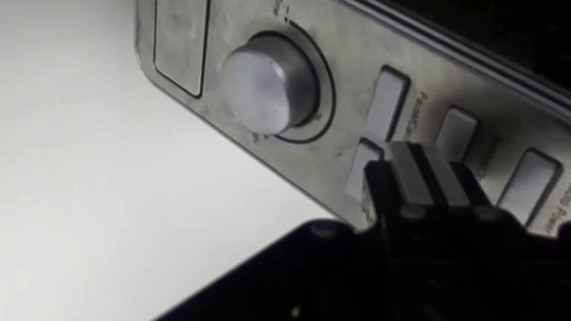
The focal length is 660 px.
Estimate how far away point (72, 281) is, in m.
0.34
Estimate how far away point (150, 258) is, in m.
0.39
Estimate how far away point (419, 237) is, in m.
0.12
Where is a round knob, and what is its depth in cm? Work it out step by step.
Pixel: (265, 76)
Endpoints: (249, 43), (291, 127)
Apparent span = √((291 - 249)² + (127 - 43)²) = 94 px
Real span ≈ 2.9 cm
Distance = focal length × real span / apparent span = 660 × 2.9 / 94 = 20.4 cm
